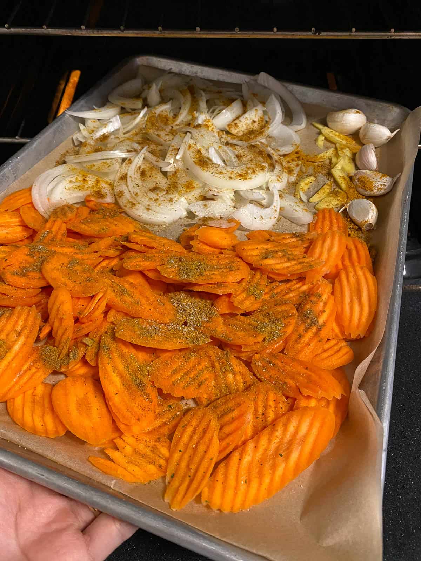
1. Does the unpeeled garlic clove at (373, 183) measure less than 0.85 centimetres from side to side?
Nope.
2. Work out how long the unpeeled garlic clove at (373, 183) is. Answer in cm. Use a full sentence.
The true length of the unpeeled garlic clove at (373, 183), not its pixel size, is 3.4 centimetres.
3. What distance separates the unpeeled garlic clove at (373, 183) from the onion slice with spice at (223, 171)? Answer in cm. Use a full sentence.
The estimated distance from the onion slice with spice at (223, 171) to the unpeeled garlic clove at (373, 183) is 12.3 centimetres.
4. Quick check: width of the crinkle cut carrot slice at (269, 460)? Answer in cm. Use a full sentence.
For the crinkle cut carrot slice at (269, 460), the width is 3.4 centimetres.
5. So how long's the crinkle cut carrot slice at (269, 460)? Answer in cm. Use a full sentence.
The maximum extent of the crinkle cut carrot slice at (269, 460) is roughly 9.3 centimetres.
